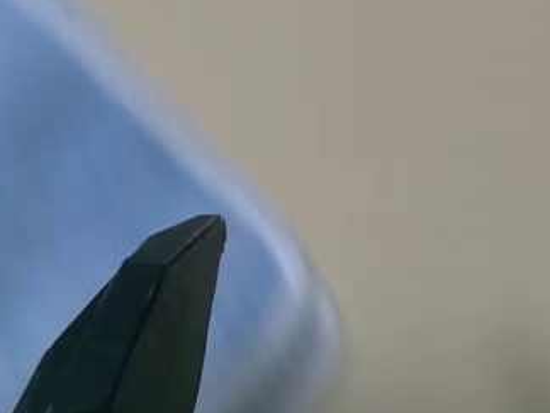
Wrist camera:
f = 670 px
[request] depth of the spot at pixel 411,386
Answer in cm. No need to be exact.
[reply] I'd estimate 20cm.
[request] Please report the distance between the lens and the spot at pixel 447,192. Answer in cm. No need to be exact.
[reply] The camera is 23cm from the spot at pixel 447,192.
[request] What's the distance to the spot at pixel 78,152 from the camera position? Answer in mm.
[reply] Maybe 199mm.
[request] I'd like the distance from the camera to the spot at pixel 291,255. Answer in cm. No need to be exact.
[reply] I'd say 21cm.
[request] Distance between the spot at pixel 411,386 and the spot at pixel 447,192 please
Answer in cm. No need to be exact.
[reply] 7cm or so.
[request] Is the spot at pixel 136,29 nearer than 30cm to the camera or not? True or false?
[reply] true
